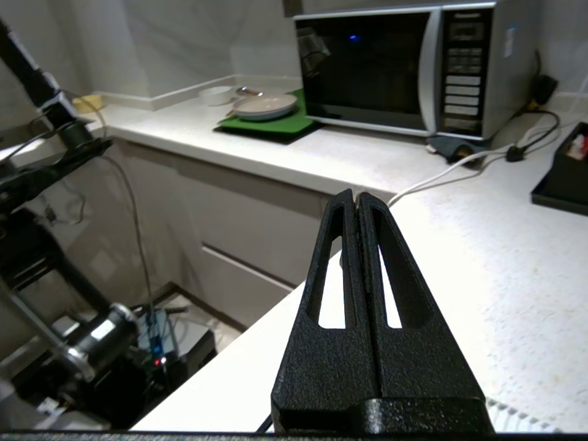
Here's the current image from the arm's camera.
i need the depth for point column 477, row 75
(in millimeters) 749 mm
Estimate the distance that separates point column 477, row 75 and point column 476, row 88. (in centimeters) 2.4 cm
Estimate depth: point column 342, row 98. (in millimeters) 985 mm
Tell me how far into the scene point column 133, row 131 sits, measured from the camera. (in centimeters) 134.0 cm
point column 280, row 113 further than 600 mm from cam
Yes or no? yes
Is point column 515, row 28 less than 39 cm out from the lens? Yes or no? no
